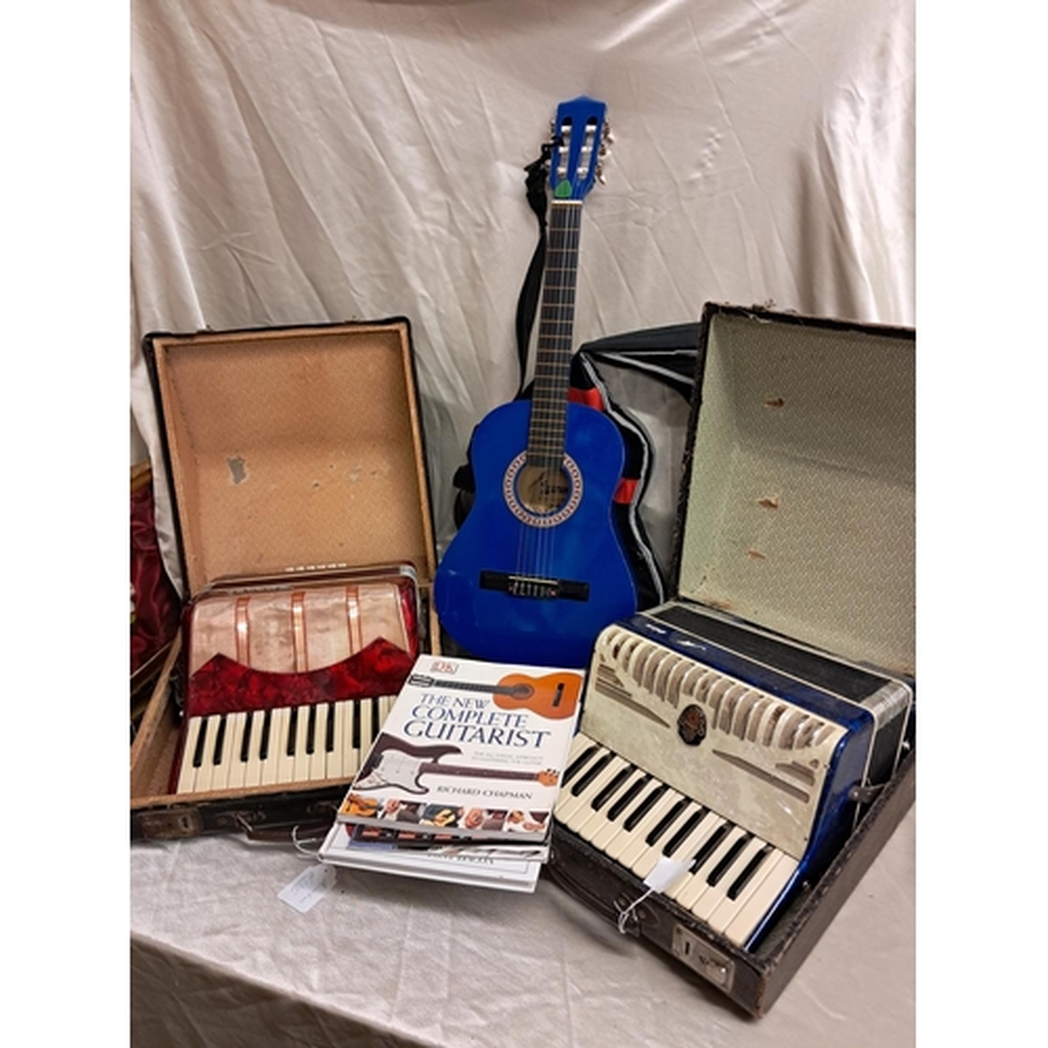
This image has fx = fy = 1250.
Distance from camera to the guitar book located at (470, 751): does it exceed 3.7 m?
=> Nope
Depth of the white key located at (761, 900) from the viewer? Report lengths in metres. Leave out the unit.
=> 1.34
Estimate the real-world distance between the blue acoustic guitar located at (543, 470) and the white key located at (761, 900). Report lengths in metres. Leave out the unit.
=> 0.68
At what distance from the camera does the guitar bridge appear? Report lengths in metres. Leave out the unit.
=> 1.76
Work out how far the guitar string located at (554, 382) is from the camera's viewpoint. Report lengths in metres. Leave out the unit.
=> 1.73
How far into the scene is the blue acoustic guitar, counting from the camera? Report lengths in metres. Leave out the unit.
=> 1.77
